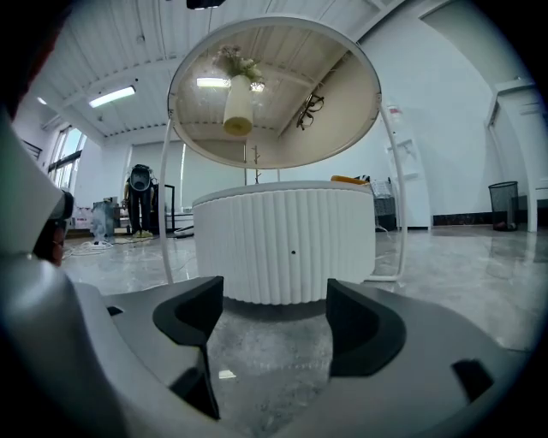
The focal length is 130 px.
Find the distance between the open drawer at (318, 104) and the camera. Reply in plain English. I can't spot any open drawer.
Give the depth of the ribbed drum at (287, 243) relative to the camera. Reply in plain English. It's about 5.4 inches away.
How far into the scene is the surface at (385, 163), counting from the camera? Reply in plain English. It's 44.2 inches away.
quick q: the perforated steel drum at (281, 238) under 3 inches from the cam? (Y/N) I can't tell, because I don't see any perforated steel drum.
